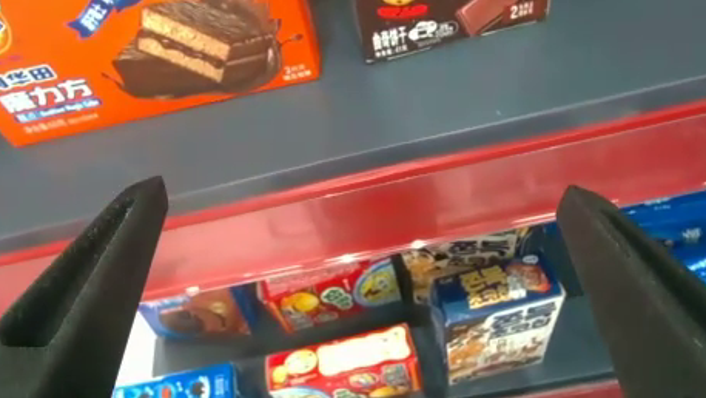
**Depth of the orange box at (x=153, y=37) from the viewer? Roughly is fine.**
22cm

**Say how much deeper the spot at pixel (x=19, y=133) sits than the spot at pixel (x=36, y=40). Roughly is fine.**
4cm

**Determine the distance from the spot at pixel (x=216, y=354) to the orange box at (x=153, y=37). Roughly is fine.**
48cm

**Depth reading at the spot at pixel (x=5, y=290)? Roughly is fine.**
23cm

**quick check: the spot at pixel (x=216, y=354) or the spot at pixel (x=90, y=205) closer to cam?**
the spot at pixel (x=90, y=205)

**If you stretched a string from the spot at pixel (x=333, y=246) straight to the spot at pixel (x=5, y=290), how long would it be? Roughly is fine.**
16cm

